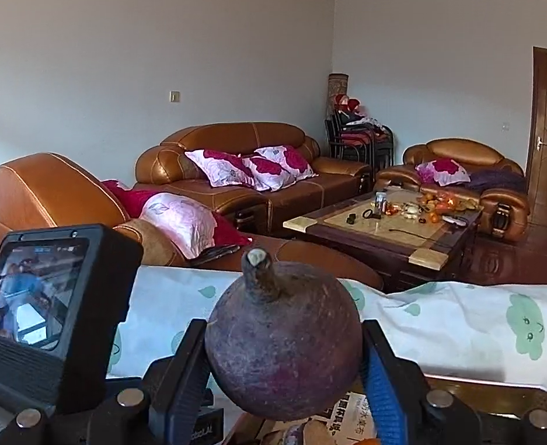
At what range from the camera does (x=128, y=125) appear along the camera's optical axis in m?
2.44

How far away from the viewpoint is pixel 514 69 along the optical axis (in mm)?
3201

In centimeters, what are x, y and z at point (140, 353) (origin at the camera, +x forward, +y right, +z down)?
(26.9, -11.1, 10.8)

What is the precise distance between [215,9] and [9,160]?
2157mm

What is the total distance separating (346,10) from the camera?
13.663ft

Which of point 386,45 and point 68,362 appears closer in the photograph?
point 68,362

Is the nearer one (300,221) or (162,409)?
(162,409)

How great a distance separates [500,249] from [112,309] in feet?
10.85

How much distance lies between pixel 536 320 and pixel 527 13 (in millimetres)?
4601

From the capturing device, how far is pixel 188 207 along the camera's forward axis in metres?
1.38

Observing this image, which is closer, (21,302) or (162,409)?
(162,409)

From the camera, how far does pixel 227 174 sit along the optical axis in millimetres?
2372

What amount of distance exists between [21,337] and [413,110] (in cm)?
453.9

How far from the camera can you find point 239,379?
0.288ft

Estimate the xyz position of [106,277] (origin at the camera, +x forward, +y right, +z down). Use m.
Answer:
(0.129, -0.066, 0.021)

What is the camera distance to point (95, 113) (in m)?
2.20

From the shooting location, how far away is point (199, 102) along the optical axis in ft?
9.64

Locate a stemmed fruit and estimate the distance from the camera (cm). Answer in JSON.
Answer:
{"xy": [284, 348], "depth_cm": 8.5}
